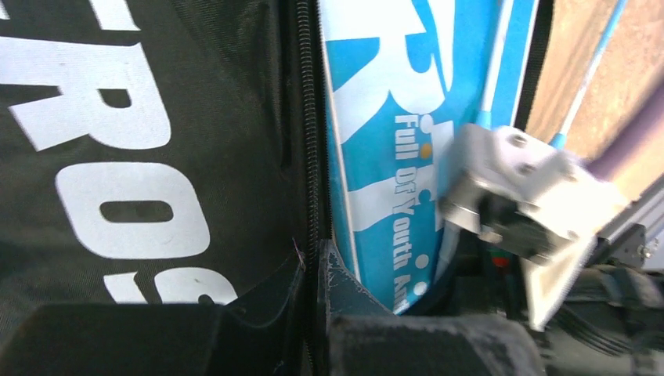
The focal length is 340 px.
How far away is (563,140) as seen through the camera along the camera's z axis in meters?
0.33

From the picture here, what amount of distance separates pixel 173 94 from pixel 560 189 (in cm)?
16.9

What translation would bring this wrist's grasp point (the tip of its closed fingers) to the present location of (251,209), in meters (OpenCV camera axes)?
(-0.041, -0.015, 0.046)

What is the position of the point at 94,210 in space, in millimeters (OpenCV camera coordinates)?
(-123, 10, 169)

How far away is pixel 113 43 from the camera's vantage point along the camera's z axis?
0.15 metres

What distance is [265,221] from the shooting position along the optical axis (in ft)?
0.65

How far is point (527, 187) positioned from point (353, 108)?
118 millimetres

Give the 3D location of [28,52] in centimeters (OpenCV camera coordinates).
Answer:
(-12.9, -5.8, 14.0)

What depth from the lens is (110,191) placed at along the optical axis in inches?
6.66

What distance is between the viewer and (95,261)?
17.7cm

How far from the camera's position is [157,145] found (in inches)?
6.66

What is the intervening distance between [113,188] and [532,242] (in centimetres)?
19.0

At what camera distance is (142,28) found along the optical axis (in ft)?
0.50

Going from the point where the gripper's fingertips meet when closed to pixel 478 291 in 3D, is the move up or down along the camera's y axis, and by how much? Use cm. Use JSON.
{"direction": "down", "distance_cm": 2.1}

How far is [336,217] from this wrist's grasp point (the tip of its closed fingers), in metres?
0.07

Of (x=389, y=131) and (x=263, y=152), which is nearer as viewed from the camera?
(x=263, y=152)

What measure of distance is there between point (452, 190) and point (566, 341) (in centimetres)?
9.2

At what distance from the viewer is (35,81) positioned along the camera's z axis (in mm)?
144

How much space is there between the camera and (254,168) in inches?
7.42

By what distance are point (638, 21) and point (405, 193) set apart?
34.0 centimetres

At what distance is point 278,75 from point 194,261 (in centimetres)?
11.4

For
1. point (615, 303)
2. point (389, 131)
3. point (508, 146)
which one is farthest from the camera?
point (389, 131)

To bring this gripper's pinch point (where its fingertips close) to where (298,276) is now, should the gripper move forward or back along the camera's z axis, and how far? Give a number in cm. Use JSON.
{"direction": "back", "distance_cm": 4.8}

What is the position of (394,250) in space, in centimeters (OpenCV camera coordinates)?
(4.1, 4.3, 24.4)

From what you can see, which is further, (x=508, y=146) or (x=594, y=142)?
(x=594, y=142)

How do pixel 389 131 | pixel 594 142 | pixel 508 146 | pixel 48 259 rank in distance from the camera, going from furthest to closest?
pixel 594 142 → pixel 389 131 → pixel 48 259 → pixel 508 146

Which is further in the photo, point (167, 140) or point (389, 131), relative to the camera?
point (389, 131)
